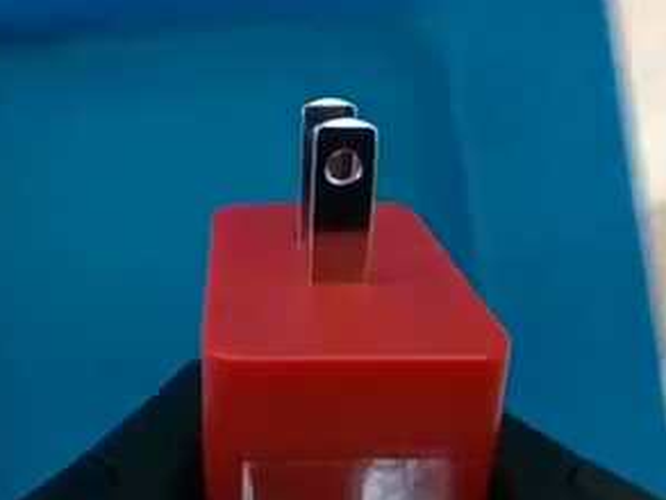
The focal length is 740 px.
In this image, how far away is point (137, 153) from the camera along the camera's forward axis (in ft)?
0.704

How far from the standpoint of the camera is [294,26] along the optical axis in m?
0.219

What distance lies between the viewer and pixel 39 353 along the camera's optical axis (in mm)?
204

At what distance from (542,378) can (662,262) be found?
0.222ft

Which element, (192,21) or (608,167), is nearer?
(608,167)

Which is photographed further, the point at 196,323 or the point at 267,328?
the point at 196,323

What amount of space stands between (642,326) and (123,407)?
0.456 feet

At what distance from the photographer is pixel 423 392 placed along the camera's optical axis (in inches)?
2.71

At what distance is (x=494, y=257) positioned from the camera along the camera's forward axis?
0.221 meters

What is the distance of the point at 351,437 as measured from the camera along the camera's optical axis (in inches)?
2.73

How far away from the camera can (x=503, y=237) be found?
0.219 m

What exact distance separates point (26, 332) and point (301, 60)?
0.115 meters

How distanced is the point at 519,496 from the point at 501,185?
0.153 metres

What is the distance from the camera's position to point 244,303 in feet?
0.254

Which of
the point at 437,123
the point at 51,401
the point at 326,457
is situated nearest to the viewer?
the point at 326,457

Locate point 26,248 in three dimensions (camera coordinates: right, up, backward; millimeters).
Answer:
(-90, 0, -205)

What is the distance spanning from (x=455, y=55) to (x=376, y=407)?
168 millimetres

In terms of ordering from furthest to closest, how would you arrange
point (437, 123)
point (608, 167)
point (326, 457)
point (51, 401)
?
point (437, 123)
point (51, 401)
point (608, 167)
point (326, 457)

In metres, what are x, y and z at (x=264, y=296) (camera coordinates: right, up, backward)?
(-0.008, -0.005, -0.079)

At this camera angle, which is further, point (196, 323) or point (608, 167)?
point (196, 323)

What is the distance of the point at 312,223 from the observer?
9.0 centimetres

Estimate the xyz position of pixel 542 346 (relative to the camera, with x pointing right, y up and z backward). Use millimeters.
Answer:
(55, -26, -207)

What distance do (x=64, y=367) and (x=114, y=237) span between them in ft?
0.133
